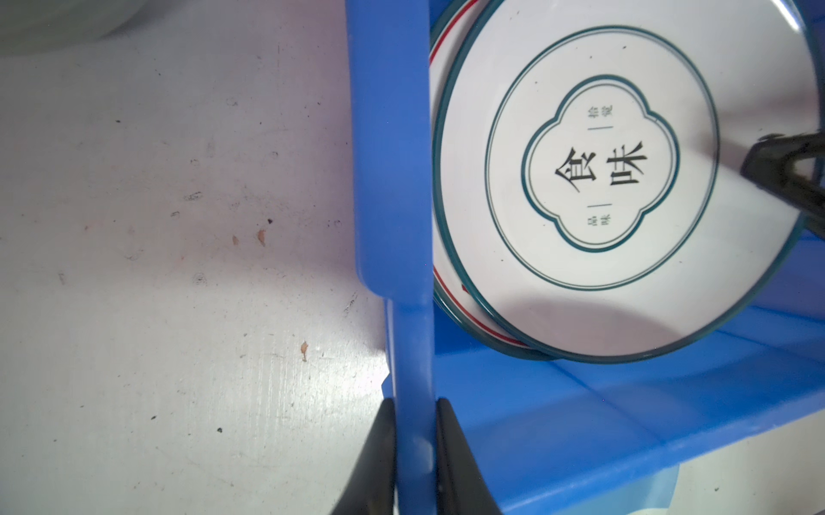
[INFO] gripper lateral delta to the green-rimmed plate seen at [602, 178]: Right 0.108 m
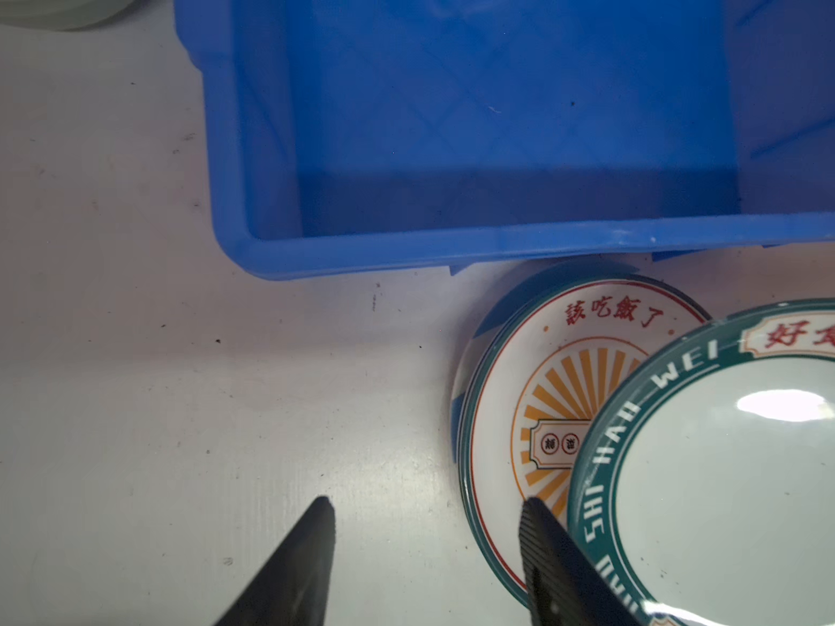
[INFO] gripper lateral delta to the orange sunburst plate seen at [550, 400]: Right 0.082 m
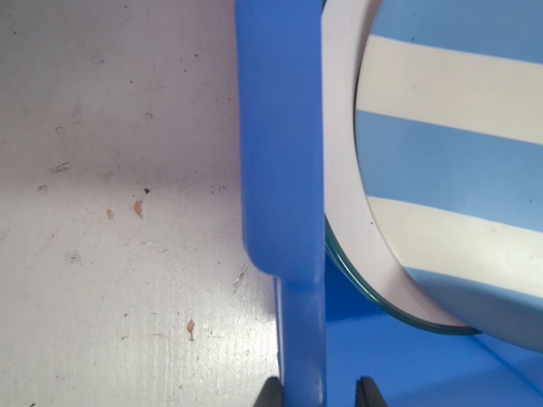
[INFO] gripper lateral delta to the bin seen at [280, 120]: Left 0.008 m
